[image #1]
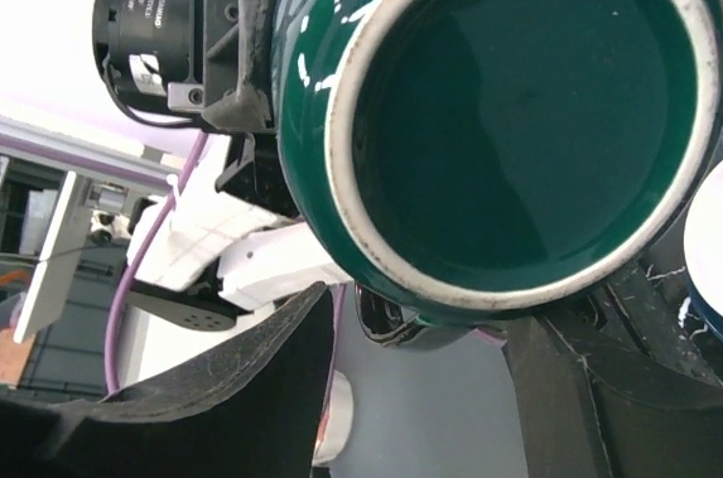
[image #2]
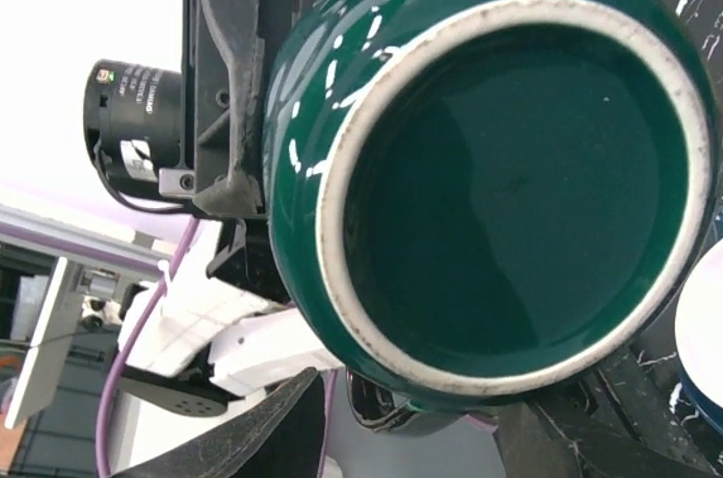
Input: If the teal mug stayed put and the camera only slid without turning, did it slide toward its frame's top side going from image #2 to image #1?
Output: no
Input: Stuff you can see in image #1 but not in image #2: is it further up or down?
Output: down
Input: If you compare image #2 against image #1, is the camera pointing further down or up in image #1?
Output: down
